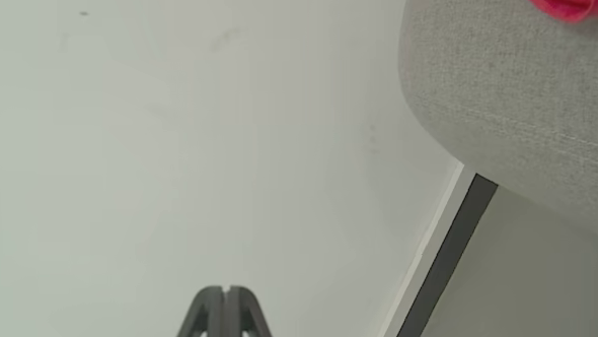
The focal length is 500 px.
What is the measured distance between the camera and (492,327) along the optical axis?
69.9 centimetres

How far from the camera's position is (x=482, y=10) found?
0.306 meters

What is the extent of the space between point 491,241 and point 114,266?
0.545 meters

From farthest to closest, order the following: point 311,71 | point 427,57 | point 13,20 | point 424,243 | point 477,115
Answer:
point 424,243, point 311,71, point 13,20, point 427,57, point 477,115

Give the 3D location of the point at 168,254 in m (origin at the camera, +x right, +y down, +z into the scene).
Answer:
(-0.182, 0.116, 0.664)

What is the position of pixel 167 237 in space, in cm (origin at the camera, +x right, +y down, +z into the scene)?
(-18.1, 9.1, 65.9)

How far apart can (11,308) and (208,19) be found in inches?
18.33

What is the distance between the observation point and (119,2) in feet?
1.914

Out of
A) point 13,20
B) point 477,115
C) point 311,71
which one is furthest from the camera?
point 311,71

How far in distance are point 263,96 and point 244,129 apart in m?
0.045

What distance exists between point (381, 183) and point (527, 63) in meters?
0.454

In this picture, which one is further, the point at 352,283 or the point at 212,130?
the point at 352,283

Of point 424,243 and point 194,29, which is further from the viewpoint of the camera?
point 424,243

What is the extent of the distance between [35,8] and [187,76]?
18.3cm

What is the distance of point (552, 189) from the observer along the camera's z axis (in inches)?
11.19

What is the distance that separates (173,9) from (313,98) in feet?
0.654

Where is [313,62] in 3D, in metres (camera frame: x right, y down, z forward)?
(0.014, -0.128, 0.656)

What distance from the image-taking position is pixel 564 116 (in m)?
0.247

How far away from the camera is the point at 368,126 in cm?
69.3

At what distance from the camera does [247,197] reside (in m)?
0.674

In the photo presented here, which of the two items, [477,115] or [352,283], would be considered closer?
[477,115]

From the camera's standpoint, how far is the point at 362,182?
0.710 meters

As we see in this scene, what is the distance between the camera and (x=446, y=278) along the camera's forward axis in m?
0.775
